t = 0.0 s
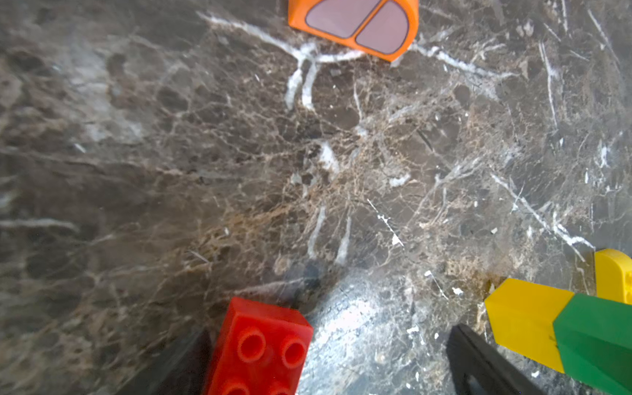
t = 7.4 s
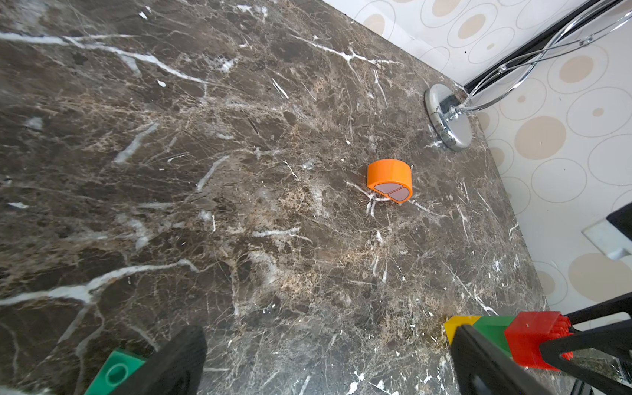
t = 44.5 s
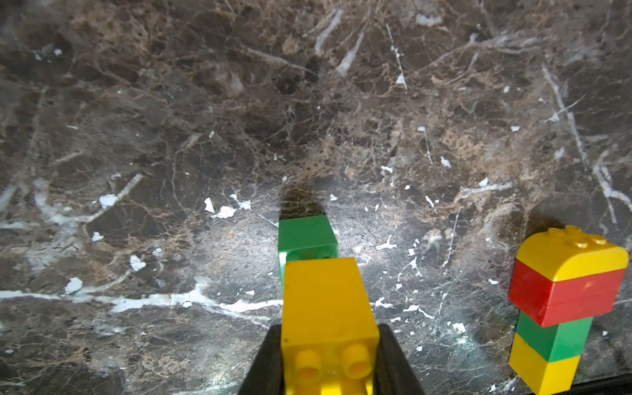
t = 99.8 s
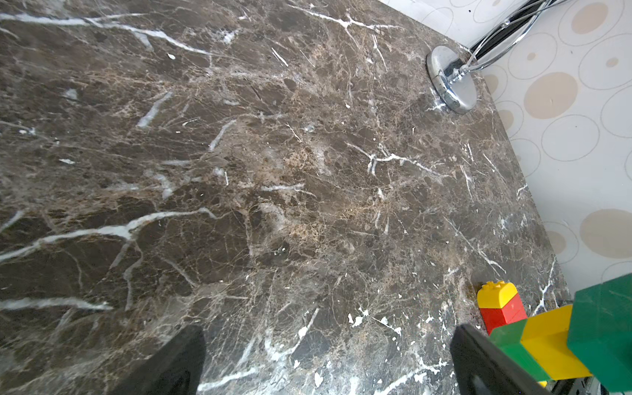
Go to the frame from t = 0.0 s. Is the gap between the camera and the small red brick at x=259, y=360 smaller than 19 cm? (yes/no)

Yes.

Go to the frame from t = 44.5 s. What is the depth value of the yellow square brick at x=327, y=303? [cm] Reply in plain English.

Looking through the camera, the yellow square brick at x=327, y=303 is about 9.0 cm away.

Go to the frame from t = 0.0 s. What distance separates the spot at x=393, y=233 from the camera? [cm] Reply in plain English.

The depth of the spot at x=393, y=233 is 13.9 cm.

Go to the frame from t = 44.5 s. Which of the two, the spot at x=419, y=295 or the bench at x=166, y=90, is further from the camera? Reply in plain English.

Of the spot at x=419, y=295 and the bench at x=166, y=90, the camera is farther from the spot at x=419, y=295.

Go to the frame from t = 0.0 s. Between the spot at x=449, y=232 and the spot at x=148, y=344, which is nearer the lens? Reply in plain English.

The nearer to the camera, of the spot at x=148, y=344 and the spot at x=449, y=232, is the spot at x=148, y=344.

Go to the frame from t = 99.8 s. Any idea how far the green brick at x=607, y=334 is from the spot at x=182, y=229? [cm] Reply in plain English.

In the real scene, the green brick at x=607, y=334 and the spot at x=182, y=229 are separated by 29.2 cm, point to point.

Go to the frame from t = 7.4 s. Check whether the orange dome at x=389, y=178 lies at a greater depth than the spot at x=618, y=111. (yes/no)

No.

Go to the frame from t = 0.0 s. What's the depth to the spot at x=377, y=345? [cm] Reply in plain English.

From the lens, the spot at x=377, y=345 is about 13.2 cm away.

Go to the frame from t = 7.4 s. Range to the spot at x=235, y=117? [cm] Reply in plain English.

The camera sees the spot at x=235, y=117 at a depth of 24.4 cm.

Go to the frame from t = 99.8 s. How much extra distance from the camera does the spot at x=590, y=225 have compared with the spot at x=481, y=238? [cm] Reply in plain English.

The distance from the camera to the spot at x=590, y=225 minus the distance to the spot at x=481, y=238 comes out to 13.9 cm.

